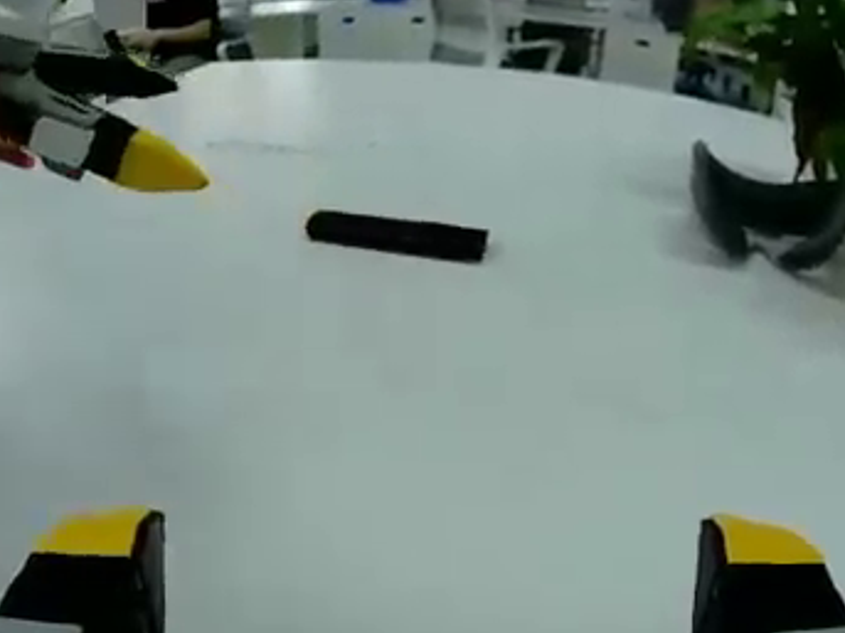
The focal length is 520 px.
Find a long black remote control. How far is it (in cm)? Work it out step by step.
Position in the image: (424, 240)
Edges: (306, 222), (484, 247)
Span in the image = √((484 - 306)² + (247 - 222)²) = 180 px
Physical span ≈ 15.5 cm
Distance = focal length × physical span / span in the image = 520 × 15.5 / 180 = 44.8 cm
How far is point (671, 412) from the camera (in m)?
0.272
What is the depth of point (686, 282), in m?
0.385
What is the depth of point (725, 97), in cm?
296.7
